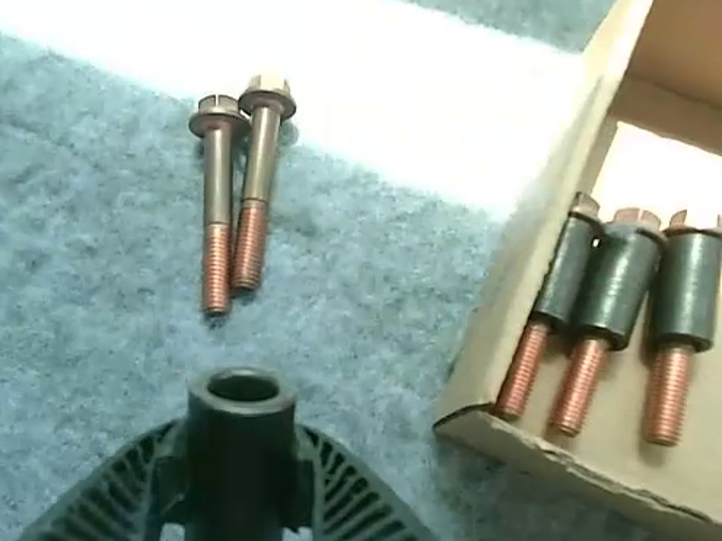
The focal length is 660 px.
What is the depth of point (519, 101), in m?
0.236
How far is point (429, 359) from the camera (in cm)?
20.9
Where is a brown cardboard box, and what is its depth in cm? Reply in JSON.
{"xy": [652, 60], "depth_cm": 22.8}
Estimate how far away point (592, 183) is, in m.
0.225
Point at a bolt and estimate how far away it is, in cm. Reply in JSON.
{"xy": [266, 98], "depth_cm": 22.1}
